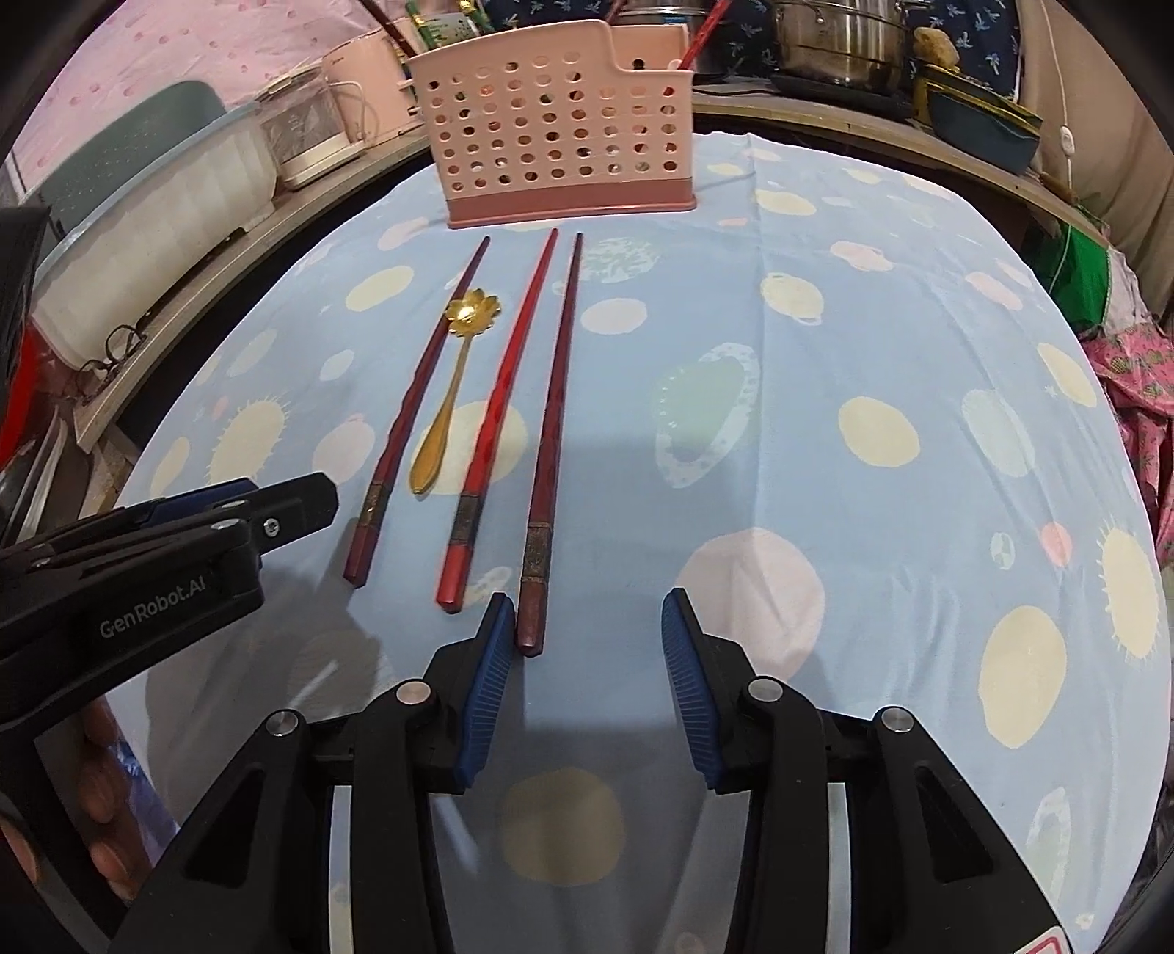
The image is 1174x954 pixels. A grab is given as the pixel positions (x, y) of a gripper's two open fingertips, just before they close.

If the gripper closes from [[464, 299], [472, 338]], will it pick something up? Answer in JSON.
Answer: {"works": true}

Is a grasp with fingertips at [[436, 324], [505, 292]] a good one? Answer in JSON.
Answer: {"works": true}

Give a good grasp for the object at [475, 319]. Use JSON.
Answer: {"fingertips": [[459, 346], [487, 289]]}

